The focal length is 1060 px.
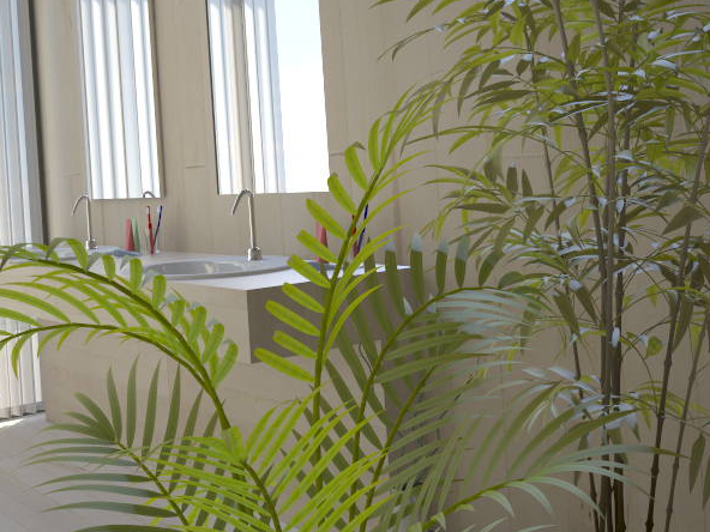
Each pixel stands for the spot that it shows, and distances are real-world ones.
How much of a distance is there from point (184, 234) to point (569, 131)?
6.03ft

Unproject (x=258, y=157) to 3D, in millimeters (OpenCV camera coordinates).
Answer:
(-312, -351, 3406)

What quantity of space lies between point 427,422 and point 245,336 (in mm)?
612

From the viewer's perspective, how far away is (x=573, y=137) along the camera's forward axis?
2372 mm

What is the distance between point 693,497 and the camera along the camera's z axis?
2.24m

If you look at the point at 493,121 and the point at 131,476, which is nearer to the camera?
the point at 131,476

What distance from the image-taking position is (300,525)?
3174 mm

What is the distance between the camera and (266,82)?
332 cm

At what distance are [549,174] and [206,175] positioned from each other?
2.09m

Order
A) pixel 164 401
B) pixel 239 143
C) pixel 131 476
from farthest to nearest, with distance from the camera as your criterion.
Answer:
pixel 164 401, pixel 239 143, pixel 131 476

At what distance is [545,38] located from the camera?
2.40 meters

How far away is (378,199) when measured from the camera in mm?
2936

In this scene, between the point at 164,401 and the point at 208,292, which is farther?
the point at 164,401

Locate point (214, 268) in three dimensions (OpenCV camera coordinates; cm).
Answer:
(-44, 1, 328)

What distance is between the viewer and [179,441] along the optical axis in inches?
147

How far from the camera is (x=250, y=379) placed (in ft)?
10.9

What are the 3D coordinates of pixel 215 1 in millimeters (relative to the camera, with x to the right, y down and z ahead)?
(-473, -895, 3519)

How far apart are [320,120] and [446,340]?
76.1 inches

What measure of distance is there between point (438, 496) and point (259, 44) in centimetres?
233

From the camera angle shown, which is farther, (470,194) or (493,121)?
(493,121)

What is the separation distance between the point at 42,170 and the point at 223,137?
163 centimetres

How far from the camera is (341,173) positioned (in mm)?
3058

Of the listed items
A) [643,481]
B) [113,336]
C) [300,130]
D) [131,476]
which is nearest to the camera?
[131,476]
